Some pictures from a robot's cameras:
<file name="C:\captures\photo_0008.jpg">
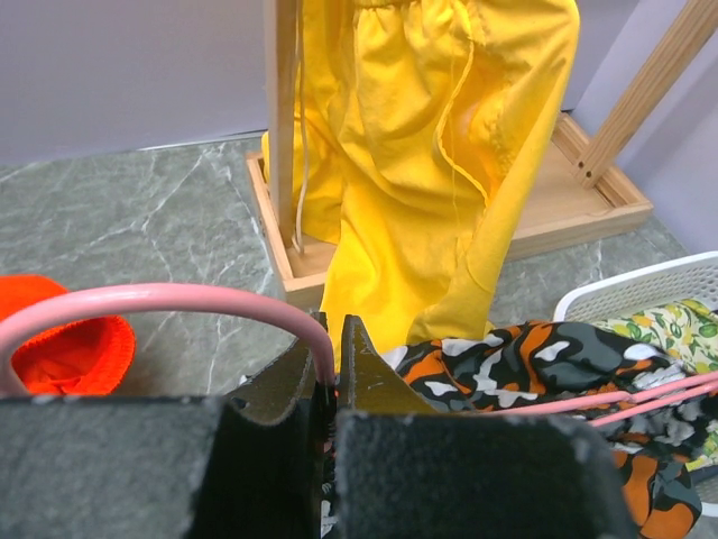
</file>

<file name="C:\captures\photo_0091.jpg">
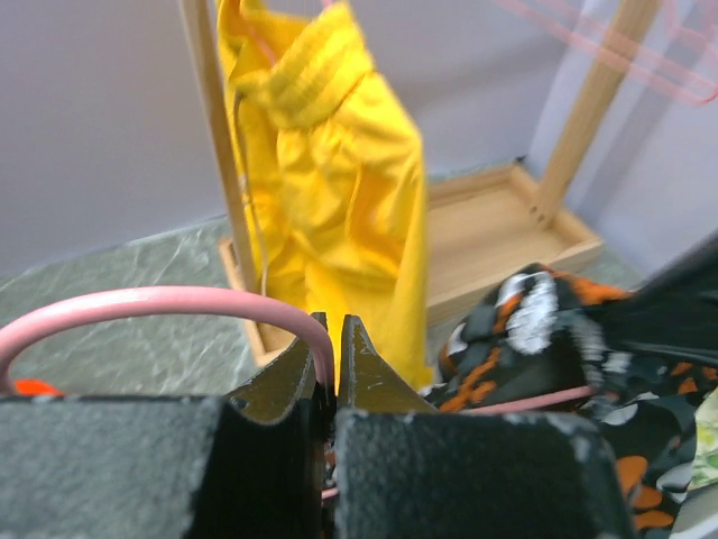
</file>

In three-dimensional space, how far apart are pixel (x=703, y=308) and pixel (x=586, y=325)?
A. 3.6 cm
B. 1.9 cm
A
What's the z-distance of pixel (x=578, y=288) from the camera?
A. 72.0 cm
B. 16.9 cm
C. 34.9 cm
B
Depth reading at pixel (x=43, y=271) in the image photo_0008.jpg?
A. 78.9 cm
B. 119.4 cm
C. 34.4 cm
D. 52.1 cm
D
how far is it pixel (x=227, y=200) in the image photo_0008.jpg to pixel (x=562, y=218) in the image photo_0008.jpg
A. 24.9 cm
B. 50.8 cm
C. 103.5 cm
B
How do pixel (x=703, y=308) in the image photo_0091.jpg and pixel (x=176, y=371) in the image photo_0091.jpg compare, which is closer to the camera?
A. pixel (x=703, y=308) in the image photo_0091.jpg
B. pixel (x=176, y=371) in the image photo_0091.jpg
A
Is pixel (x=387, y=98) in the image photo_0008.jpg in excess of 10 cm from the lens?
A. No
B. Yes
B
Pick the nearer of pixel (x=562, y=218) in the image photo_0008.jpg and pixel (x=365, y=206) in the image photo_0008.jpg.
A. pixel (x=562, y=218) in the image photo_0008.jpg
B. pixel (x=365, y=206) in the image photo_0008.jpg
B
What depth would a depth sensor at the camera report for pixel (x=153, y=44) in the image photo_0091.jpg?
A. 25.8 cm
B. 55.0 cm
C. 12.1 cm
B
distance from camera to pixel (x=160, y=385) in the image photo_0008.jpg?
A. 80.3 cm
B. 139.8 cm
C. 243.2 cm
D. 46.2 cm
D
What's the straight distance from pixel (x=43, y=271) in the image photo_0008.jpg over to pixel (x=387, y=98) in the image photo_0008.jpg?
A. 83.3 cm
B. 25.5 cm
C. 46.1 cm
C
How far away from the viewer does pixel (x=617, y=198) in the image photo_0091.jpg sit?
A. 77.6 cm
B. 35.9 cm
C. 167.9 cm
A
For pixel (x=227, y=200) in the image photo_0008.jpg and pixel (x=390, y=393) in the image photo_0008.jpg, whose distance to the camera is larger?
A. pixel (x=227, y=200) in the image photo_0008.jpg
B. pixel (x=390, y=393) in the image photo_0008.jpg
A
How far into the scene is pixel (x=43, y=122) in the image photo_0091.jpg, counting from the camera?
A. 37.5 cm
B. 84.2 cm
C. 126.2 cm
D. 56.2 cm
D
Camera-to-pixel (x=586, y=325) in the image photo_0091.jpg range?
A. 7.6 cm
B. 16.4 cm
B
